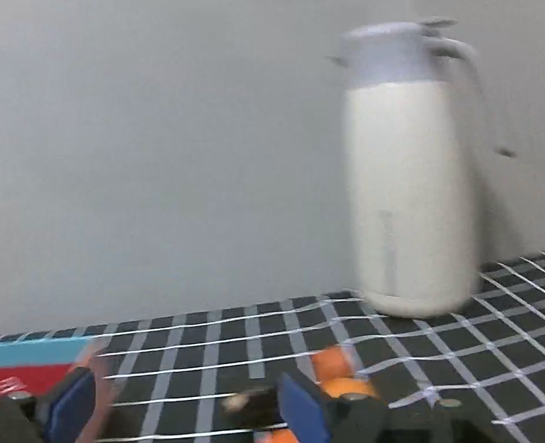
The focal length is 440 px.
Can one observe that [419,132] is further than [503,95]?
No

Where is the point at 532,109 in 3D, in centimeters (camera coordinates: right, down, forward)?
(34.3, -15.1, 48.6)

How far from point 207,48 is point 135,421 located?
384 mm

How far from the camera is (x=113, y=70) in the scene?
0.46 meters

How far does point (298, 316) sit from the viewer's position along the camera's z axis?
0.43m

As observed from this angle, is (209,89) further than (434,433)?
Yes

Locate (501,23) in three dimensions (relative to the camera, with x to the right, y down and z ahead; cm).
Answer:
(30.3, -25.5, 46.8)

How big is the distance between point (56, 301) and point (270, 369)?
31.6cm

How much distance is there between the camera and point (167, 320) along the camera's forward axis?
45.4cm

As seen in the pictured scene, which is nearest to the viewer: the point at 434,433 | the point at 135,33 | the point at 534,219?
the point at 434,433

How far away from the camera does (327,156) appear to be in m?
0.49

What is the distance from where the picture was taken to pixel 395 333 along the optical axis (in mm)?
361

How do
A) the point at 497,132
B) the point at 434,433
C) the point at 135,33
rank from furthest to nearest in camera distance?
the point at 135,33 → the point at 497,132 → the point at 434,433

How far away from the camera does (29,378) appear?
0.29m

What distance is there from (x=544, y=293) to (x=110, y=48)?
537mm

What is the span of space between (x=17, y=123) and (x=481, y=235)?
1.917 ft

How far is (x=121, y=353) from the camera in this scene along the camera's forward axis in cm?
38.7

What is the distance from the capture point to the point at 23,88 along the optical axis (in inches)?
17.88

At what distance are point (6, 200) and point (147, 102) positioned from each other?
0.708 ft

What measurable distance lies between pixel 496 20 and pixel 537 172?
19.6 centimetres

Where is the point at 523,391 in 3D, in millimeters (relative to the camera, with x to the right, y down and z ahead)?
(177, 106, 248)

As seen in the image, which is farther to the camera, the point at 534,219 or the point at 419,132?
the point at 534,219

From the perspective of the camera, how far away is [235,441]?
248mm
